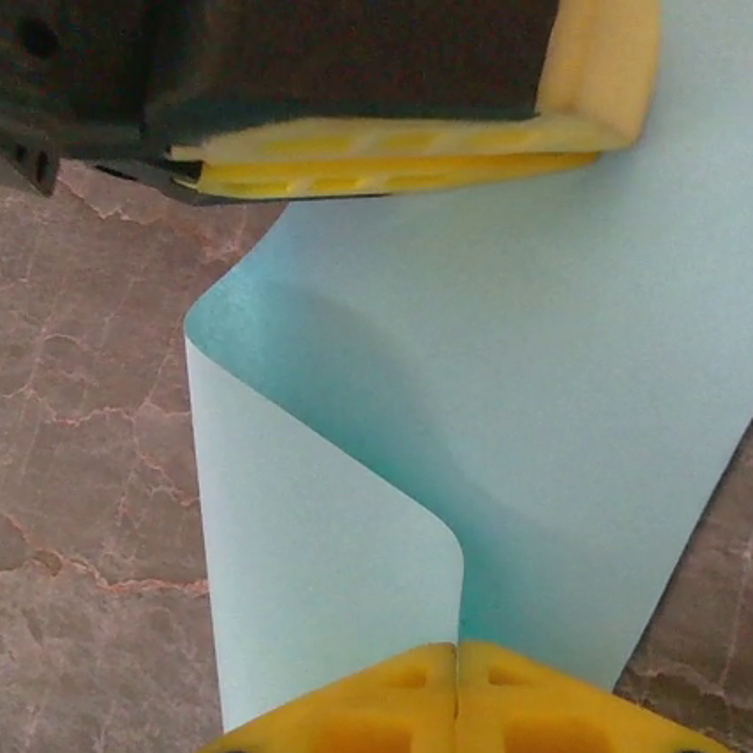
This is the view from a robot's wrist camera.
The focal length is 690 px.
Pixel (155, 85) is 6.5 centimetres above the table.
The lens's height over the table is 10.0 centimetres.
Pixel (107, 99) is 6.7 centimetres above the table.
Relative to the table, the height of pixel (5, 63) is 7.3 centimetres.
